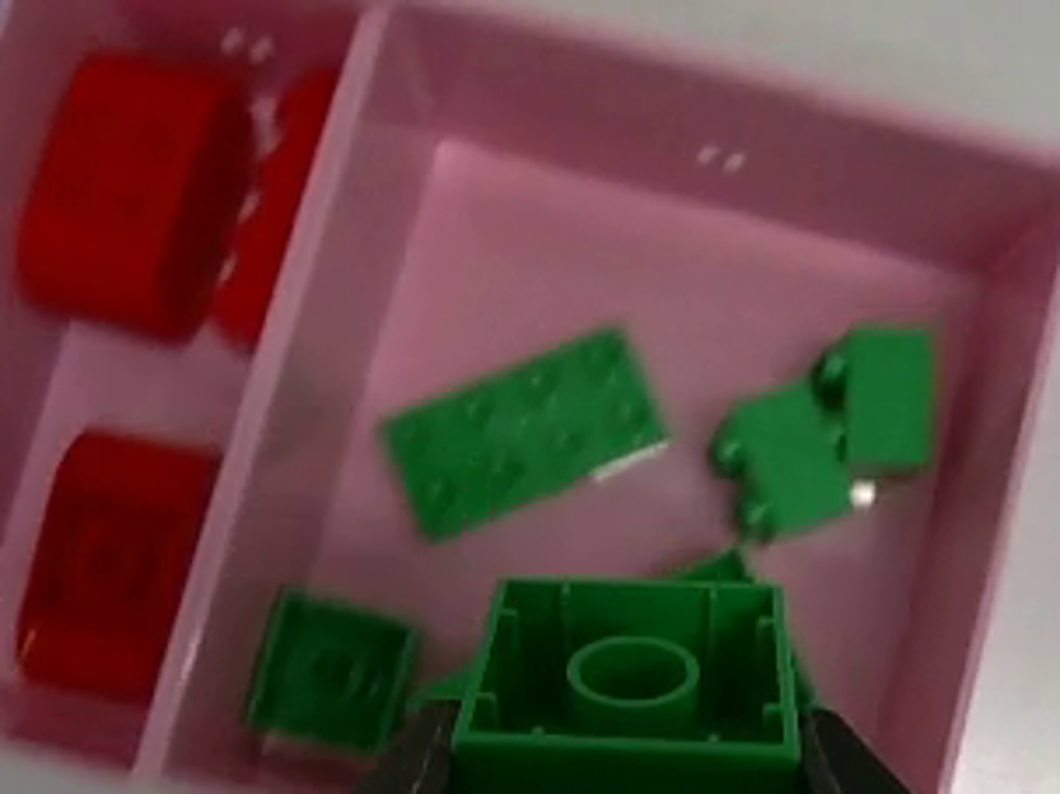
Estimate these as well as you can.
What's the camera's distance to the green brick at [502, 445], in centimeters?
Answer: The green brick at [502, 445] sits about 32.4 centimeters away.
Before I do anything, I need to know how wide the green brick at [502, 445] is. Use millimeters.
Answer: I'd say 31 millimeters.
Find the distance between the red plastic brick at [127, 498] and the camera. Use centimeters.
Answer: It's about 30.9 centimeters away.
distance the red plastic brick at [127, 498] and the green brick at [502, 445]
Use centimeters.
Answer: roughly 8.5 centimeters
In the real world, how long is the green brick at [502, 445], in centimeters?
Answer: 6.2 centimeters end to end.
